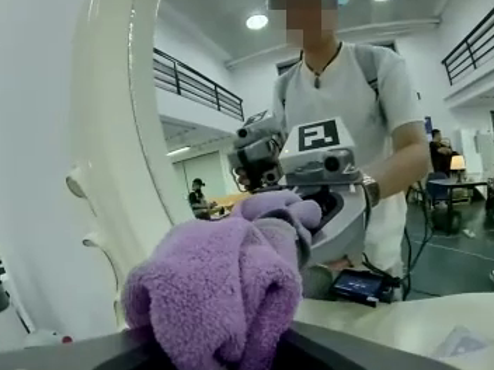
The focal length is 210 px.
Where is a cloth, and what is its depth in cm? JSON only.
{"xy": [216, 293], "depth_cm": 7.2}
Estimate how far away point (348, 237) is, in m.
0.18
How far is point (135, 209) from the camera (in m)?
0.16
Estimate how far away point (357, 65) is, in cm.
45.5
